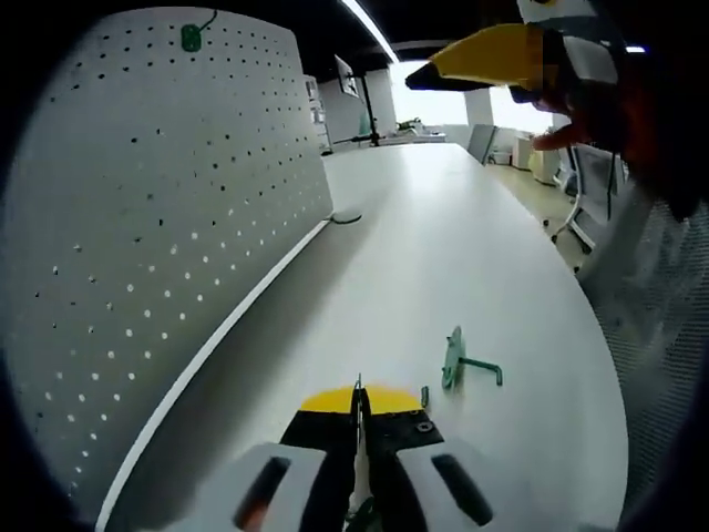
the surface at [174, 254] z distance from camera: 153 millimetres.
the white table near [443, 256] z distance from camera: 256 millimetres.
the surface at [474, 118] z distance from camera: 3853 millimetres.
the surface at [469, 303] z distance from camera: 190 millimetres.
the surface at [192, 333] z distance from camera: 172 millimetres.
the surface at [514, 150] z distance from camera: 3618 millimetres.
